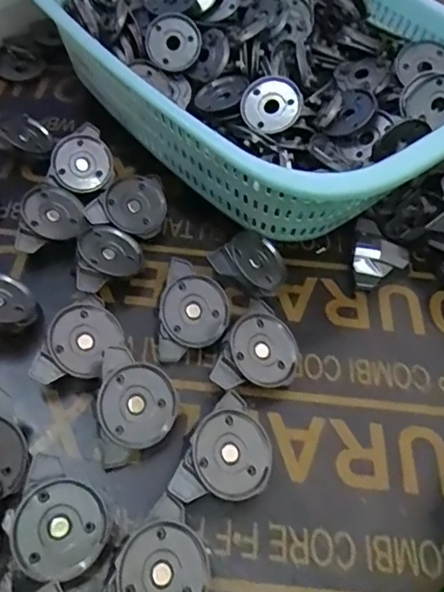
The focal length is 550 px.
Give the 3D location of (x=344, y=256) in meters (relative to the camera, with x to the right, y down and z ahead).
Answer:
(0.086, -0.028, 0.389)

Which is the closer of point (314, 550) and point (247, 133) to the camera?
point (314, 550)

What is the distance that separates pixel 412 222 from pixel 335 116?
0.317 feet

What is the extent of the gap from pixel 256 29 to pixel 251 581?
0.370m

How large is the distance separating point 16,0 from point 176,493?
0.432m

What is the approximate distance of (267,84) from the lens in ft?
1.262

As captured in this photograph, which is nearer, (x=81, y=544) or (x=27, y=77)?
(x=81, y=544)

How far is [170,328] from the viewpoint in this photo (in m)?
0.324

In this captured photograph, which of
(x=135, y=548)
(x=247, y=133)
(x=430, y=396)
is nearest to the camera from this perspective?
(x=135, y=548)

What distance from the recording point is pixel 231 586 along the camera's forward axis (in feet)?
0.873

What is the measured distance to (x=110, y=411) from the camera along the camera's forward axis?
287 millimetres

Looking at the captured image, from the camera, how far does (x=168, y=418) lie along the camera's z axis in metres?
0.297

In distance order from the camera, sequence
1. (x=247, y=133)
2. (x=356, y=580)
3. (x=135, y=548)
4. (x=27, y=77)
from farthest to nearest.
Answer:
(x=27, y=77) → (x=247, y=133) → (x=356, y=580) → (x=135, y=548)

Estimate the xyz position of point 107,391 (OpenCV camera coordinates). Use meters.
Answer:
(-0.060, 0.049, 0.288)

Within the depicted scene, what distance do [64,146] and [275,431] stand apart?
0.246 metres

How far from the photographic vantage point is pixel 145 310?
34.9 centimetres

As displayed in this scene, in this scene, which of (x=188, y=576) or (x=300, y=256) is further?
(x=300, y=256)

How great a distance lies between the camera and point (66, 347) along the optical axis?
307mm

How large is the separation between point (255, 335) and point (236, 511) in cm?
9.3

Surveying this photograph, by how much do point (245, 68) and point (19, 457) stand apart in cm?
31.1

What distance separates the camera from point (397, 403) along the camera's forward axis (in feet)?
1.082

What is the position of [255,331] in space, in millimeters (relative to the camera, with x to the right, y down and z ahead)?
(19, 20, 322)

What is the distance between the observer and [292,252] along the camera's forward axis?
386 mm
